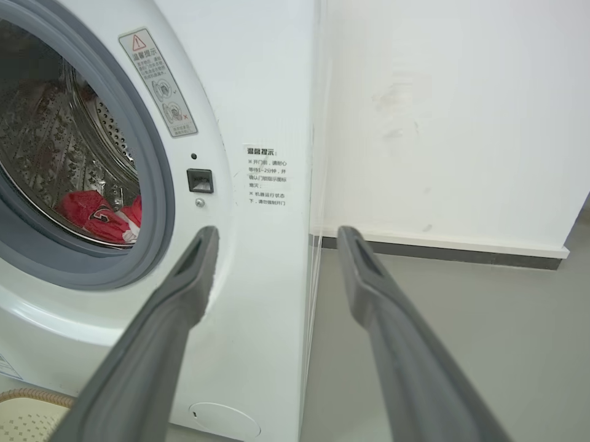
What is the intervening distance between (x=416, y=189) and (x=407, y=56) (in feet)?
1.09

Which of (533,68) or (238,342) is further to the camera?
(533,68)

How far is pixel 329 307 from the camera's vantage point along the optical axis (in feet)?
2.58

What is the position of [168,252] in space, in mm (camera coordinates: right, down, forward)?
(-137, 34, 319)

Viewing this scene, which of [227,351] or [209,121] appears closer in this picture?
[209,121]

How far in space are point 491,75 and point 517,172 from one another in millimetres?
248

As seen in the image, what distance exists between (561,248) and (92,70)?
43.32 inches

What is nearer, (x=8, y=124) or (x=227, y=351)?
(x=227, y=351)

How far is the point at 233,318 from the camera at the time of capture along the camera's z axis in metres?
0.32

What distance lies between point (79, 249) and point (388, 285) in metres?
0.49

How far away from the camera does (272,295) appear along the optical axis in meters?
0.30

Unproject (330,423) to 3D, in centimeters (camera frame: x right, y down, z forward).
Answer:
(6.2, 36.1, 54.2)

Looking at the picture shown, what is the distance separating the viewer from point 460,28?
63.1 cm

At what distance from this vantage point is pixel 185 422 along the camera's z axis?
19.33 inches

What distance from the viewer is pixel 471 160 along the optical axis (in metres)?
0.77

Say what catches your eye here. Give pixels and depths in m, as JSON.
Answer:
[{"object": "white wall", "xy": [465, 123], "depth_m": 0.729}]

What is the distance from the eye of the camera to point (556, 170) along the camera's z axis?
0.75 m

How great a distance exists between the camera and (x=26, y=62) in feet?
1.55
